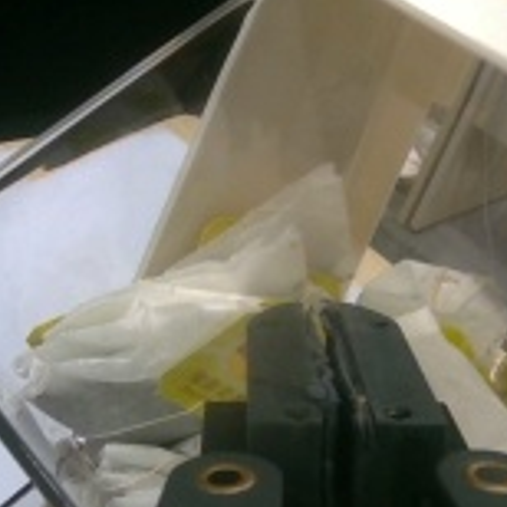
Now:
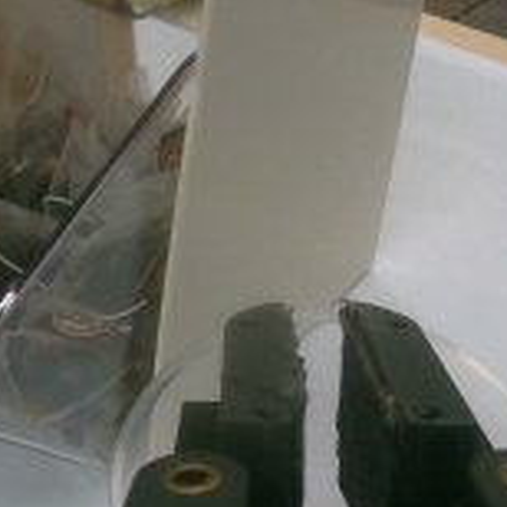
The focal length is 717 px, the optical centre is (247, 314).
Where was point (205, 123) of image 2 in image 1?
out of view
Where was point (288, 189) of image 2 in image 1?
out of view
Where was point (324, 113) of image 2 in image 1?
out of view
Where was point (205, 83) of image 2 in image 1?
out of view
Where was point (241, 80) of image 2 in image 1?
out of view
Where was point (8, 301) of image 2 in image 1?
out of view
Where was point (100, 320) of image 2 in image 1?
out of view
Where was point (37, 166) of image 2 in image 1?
out of view
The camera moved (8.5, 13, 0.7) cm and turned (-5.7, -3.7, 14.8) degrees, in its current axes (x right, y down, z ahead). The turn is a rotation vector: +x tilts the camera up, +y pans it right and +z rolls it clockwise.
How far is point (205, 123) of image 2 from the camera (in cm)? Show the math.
In image 1: out of view, so can't triangulate
Estimated depth ≈ 15.1 cm
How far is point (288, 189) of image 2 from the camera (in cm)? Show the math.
In image 1: out of view, so can't triangulate
Estimated depth ≈ 19.4 cm
